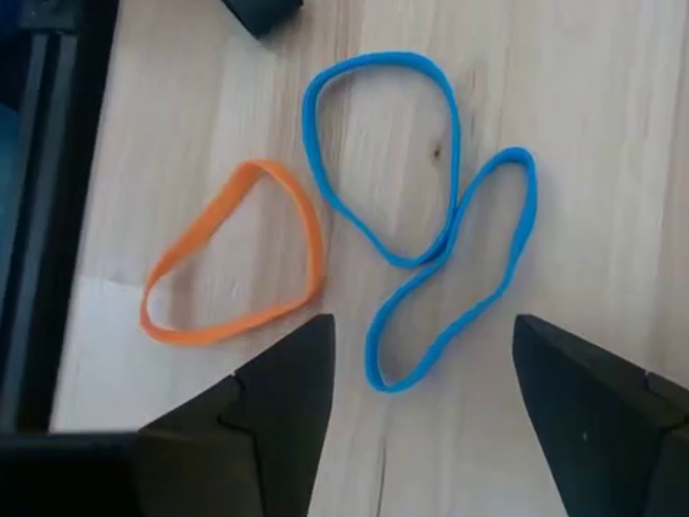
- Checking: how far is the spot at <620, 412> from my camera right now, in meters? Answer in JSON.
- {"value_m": 0.06}
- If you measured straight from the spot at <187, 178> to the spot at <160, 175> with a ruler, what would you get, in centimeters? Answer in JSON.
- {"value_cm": 1}
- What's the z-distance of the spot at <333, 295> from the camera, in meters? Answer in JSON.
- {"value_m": 0.15}
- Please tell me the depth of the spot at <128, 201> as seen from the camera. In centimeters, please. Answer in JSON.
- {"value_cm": 17}
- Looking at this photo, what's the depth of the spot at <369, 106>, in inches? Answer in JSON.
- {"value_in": 6}
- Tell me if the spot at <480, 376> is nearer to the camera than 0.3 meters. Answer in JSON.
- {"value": true}
